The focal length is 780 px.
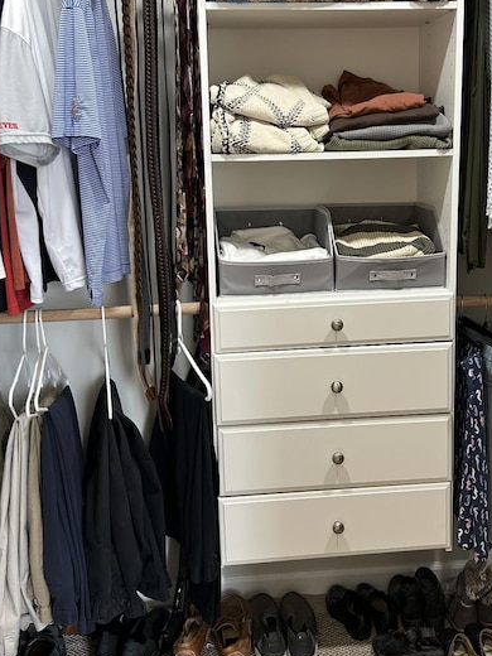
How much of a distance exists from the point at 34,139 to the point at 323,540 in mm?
1250

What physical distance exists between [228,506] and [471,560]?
842 mm

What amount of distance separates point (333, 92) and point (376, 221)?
387mm

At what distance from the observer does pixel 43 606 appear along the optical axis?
2.09 m

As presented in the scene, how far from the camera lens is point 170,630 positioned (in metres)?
2.33

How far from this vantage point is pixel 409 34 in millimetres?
2169

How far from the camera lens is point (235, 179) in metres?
2.26

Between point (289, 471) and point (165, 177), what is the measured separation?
85 centimetres

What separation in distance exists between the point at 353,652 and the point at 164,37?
1.80 metres

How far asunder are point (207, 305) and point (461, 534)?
0.92m

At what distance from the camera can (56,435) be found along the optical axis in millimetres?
2032

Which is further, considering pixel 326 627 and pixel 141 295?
pixel 326 627

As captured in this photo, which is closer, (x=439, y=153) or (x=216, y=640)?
(x=439, y=153)

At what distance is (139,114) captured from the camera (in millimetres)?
1923

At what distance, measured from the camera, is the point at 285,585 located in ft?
8.43

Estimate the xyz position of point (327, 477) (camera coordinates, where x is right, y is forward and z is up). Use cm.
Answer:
(22, 208, -39)

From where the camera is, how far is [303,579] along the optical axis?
8.43 ft

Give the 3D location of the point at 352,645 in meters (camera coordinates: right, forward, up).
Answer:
(0.31, 2.31, -0.91)

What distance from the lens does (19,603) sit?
2.09 metres

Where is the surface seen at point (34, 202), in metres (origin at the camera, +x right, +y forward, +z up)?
(-0.48, 1.81, 0.29)
